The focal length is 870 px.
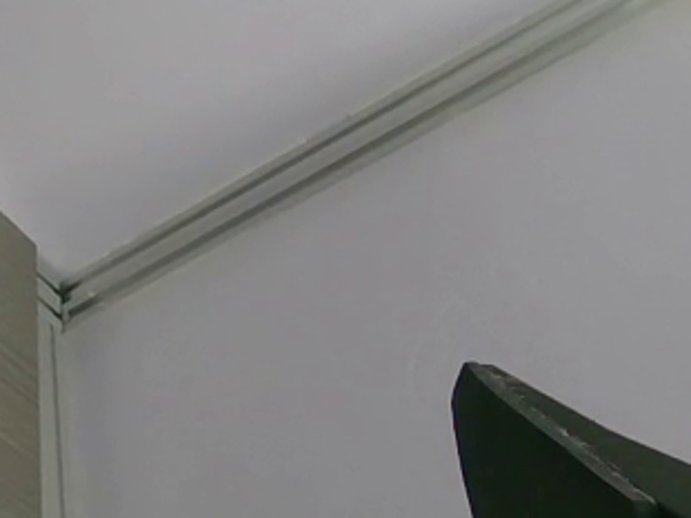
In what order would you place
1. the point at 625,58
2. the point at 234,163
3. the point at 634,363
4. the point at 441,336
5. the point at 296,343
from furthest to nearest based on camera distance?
the point at 234,163 → the point at 625,58 → the point at 296,343 → the point at 441,336 → the point at 634,363

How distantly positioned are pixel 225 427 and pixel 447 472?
0.170 meters

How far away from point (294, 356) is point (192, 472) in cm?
11.1

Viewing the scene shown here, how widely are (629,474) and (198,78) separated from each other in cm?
60.6

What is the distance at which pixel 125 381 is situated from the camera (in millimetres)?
687

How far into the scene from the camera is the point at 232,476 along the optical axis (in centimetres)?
59.4

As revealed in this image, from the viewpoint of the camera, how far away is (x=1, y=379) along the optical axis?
0.541 meters

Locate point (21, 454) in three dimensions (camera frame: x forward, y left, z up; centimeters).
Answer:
(52.0, 20.3, -12.3)

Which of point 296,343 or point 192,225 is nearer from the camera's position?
point 296,343

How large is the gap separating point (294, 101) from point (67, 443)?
327 millimetres

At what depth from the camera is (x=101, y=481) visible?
63.3 cm

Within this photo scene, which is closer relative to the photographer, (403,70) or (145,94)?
(145,94)

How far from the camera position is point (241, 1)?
635 millimetres

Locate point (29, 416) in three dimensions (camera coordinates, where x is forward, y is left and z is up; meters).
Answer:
(0.551, 0.208, -0.104)

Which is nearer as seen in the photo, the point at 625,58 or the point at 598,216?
the point at 598,216

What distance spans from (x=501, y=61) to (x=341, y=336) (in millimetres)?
260

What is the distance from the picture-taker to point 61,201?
696 mm

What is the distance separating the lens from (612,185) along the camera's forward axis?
61.9 centimetres

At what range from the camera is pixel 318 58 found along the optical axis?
0.688m

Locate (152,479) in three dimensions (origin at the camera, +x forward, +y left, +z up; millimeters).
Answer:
(618, 141, -160)

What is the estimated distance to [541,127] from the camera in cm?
67.6

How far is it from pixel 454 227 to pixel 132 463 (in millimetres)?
294

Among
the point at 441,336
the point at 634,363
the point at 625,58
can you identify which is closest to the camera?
the point at 634,363
